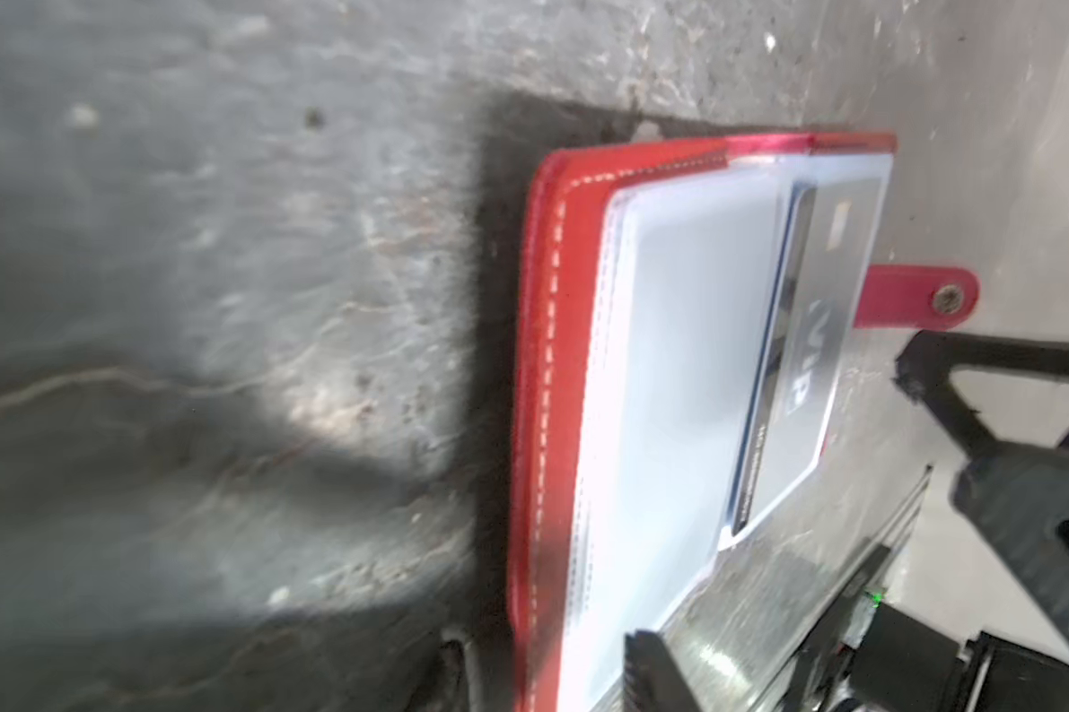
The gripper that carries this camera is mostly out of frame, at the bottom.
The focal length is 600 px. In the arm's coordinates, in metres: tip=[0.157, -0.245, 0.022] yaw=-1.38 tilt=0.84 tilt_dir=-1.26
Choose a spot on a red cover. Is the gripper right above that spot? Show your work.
Red cover: at (578, 180)
Going straight down, the gripper lands at: (530, 670)
Error right in the image ≈ 0.006 m
Error up in the image ≈ 0.071 m
Image right, in the arm's axes = (cos(yaw), sin(yaw)) = (cos(-1.38), sin(-1.38)) = (0.190, -0.982)
Image up, in the arm's axes = (-sin(yaw), cos(yaw)) = (0.982, 0.190)
Move = error right · image right + error up · image up = 0.006 · (0.190, -0.982) + 0.071 · (0.982, 0.190) = (0.071, 0.008) m
Goal = tip + move = (0.157, -0.245) + (0.071, 0.008) = (0.228, -0.237) m
Distance to move = √(0.071² + 0.008²) = 0.071 m
Lined up (within 0.02 m)? 0.071 ≥ 0.02, so no
